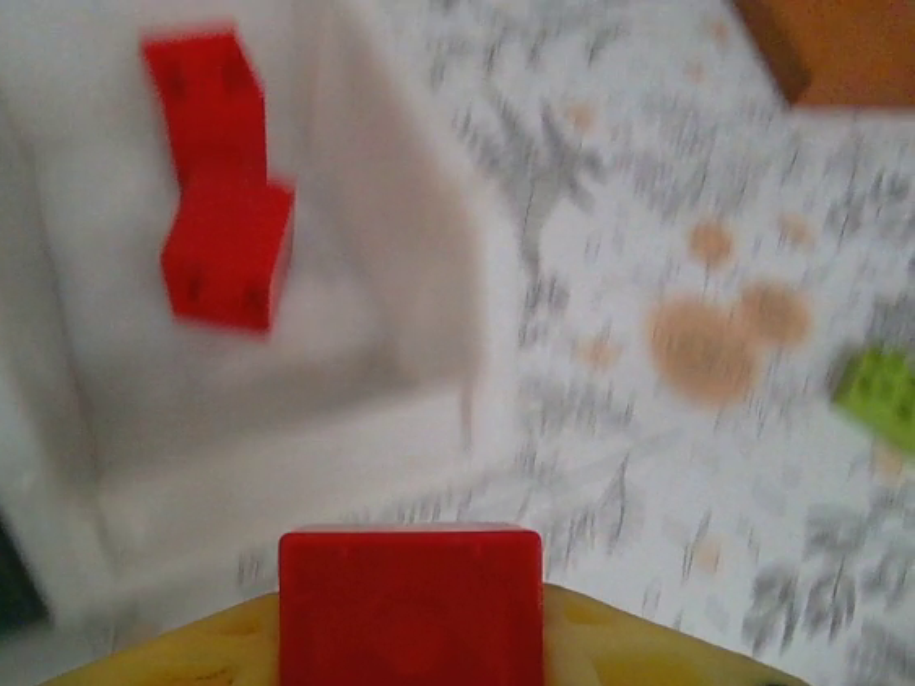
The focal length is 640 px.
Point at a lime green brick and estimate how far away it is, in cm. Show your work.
Position in the image: (876, 389)
Endpoints: (874, 348), (874, 433)
Apparent size = 433 - 348 = 85 px
Actual size ≈ 3.3 cm
Distance = focal length · actual size / apparent size = 640 · 3.3 / 85 = 24.8 cm
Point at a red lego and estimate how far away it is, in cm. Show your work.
Position in the image: (411, 629)
Endpoints: (280, 653), (542, 653)
Apparent size = 542 - 280 = 262 px
Actual size ≈ 3.0 cm
Distance = focal length · actual size / apparent size = 640 · 3.0 / 262 = 7.3 cm
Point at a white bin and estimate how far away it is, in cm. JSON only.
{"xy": [143, 446], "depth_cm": 18.7}
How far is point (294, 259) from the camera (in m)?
0.22
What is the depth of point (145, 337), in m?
0.20
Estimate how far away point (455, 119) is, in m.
0.27
